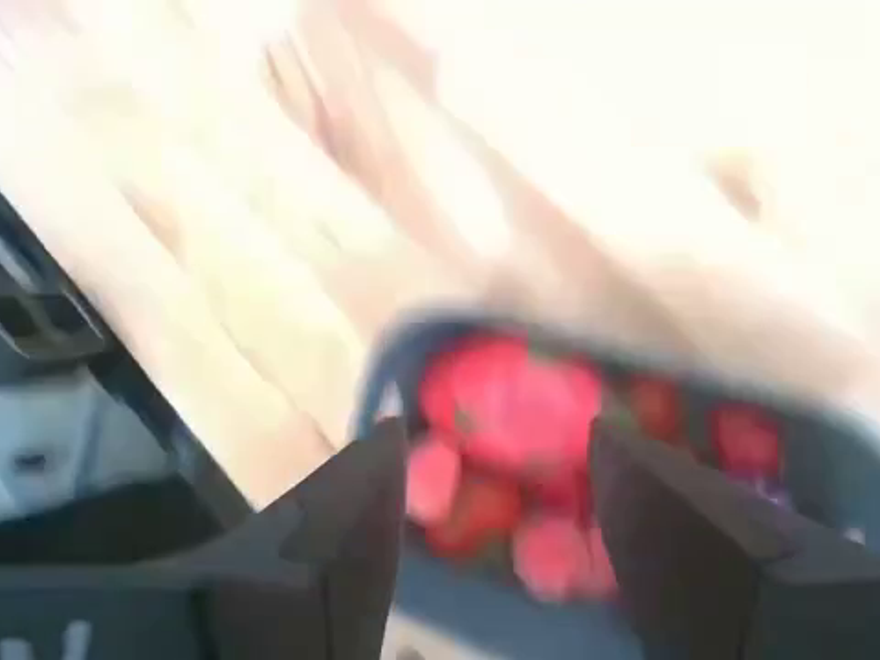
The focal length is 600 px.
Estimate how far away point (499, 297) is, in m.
0.241
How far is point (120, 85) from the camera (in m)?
0.299
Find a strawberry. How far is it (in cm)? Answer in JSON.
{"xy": [481, 521], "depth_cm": 21.4}
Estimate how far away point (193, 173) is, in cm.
28.8
